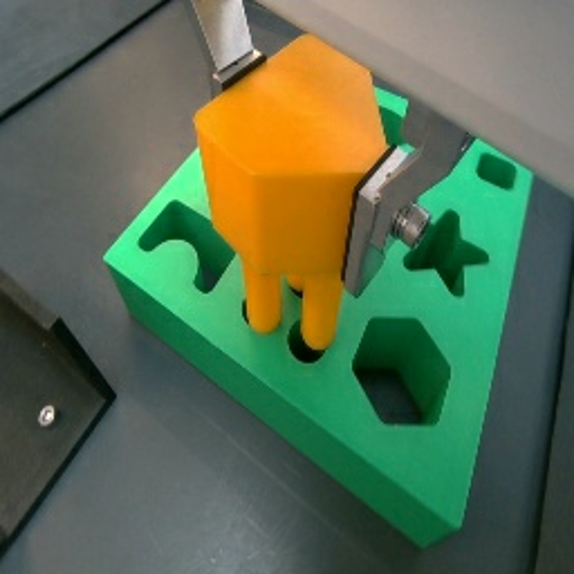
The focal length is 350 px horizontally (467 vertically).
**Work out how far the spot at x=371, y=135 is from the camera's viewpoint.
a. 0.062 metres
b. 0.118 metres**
b.

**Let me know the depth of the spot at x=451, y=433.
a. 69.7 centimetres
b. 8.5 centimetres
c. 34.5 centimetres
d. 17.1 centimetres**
d.

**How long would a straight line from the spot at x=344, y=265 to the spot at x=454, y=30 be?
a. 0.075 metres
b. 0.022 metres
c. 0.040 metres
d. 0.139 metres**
a.

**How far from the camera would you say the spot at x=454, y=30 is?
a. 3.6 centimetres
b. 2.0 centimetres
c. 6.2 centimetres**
c.

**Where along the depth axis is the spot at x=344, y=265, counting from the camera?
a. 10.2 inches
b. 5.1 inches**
b.

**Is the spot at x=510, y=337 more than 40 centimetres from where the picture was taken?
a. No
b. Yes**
a.

